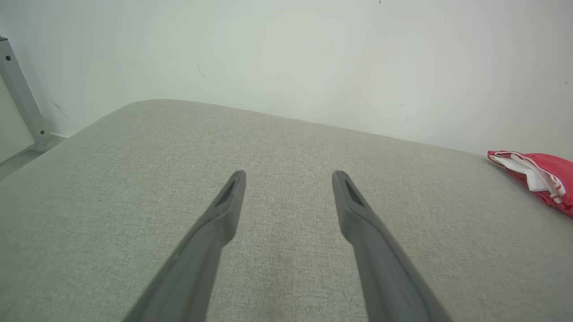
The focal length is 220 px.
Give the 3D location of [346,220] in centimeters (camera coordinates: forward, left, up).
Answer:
(8.0, -2.3, -2.4)

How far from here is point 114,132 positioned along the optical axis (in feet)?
0.966

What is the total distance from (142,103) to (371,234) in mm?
448

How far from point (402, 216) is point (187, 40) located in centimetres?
55.7

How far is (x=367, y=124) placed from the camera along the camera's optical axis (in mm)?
595

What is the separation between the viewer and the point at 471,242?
0.724 feet

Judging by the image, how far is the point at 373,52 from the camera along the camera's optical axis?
1.639ft

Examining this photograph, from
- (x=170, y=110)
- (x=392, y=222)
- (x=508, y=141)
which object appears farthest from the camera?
(x=508, y=141)

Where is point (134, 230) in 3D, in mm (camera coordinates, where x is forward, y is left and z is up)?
(179, 125, -64)

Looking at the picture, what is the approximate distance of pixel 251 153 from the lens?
0.285 m

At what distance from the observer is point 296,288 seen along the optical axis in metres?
0.162

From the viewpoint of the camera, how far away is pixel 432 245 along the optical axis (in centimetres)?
20.9

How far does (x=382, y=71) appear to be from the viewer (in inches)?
20.54

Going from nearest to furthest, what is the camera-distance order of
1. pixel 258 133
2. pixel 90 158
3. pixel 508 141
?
pixel 90 158 < pixel 258 133 < pixel 508 141

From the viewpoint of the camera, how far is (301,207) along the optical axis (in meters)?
0.222

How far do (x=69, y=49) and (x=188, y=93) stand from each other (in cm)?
31.5

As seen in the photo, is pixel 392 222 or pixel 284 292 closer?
pixel 284 292

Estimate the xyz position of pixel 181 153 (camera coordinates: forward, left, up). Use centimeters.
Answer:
(26.6, 12.7, 0.2)

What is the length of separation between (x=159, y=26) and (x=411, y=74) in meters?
0.608

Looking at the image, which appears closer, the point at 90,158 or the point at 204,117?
the point at 90,158

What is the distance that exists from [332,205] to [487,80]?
0.596 m

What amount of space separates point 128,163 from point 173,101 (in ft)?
0.690

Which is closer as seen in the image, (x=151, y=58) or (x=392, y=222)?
(x=392, y=222)
